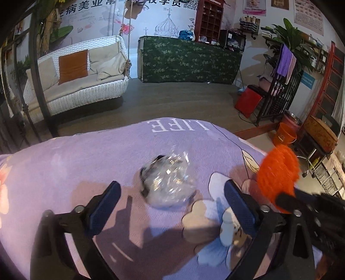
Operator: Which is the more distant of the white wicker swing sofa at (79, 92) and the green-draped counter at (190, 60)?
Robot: green-draped counter
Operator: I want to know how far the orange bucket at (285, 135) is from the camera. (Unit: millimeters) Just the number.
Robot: 1111
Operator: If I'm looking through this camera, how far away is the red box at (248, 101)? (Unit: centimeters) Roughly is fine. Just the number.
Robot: 131
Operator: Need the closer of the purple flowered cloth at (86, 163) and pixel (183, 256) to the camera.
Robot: pixel (183, 256)
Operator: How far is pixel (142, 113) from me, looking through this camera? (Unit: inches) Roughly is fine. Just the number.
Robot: 46
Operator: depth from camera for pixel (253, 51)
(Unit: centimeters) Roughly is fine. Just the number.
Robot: 168
